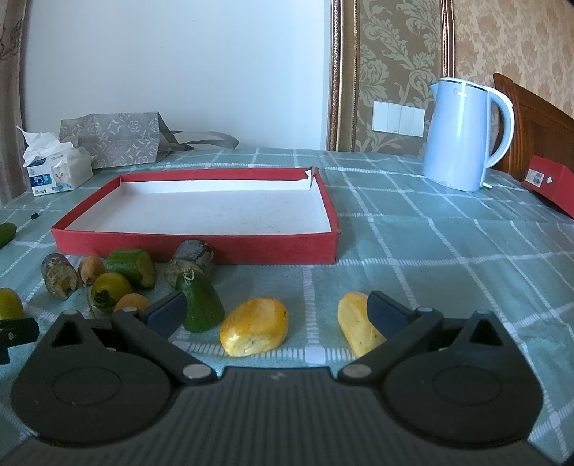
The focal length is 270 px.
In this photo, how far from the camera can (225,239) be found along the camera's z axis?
233mm

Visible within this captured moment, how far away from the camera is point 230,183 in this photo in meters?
0.405

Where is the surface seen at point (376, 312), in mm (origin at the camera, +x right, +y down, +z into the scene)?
(42, 37, 118)

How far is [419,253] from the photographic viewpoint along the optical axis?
0.922ft

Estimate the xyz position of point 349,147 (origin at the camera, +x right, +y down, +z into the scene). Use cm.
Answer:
(18.7, -25.0, 76.4)

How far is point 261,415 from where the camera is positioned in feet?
0.142

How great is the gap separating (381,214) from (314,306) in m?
0.208

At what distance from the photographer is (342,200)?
1.323 ft

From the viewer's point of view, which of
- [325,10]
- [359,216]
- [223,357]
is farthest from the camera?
[325,10]

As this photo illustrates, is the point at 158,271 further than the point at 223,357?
Yes

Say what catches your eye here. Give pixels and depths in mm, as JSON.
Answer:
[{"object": "blue kettle", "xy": [464, 133], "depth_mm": 453}]

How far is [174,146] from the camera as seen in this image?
641 mm

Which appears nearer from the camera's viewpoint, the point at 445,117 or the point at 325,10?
the point at 445,117

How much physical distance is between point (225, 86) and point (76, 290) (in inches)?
29.94

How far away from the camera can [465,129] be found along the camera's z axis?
1.471 feet

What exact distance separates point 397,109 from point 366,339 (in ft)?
2.519

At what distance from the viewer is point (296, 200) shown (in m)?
0.381

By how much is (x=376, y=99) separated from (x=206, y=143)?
49.9 cm
